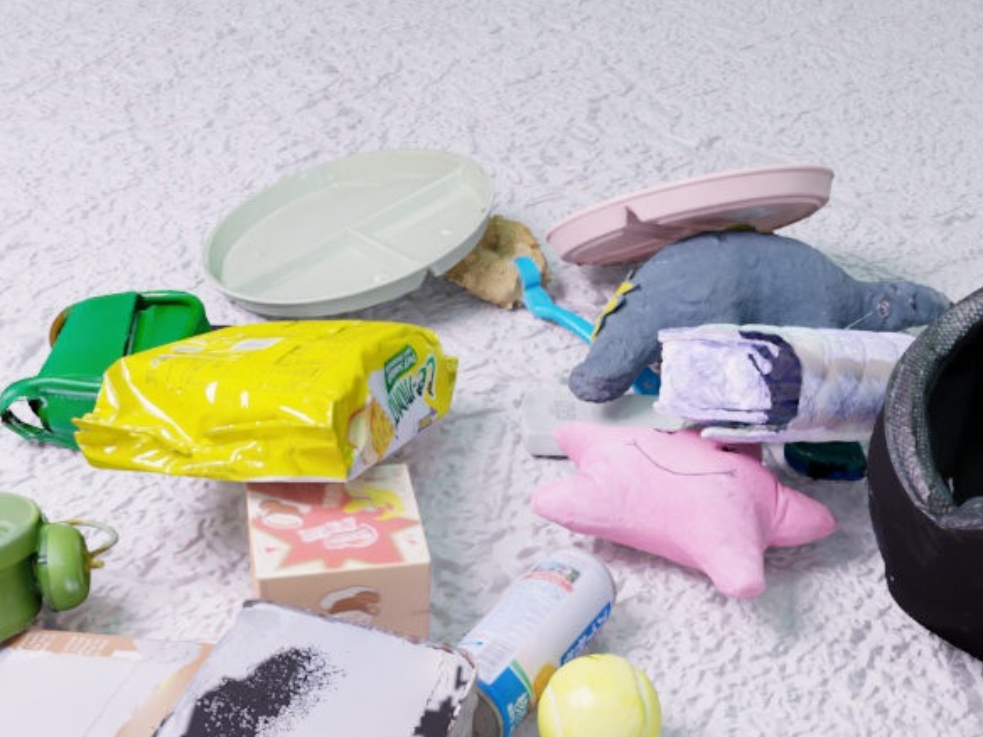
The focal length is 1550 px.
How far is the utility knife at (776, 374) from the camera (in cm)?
109.5
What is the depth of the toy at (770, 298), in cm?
114.9
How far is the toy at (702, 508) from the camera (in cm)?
97.8
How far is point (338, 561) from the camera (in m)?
0.83
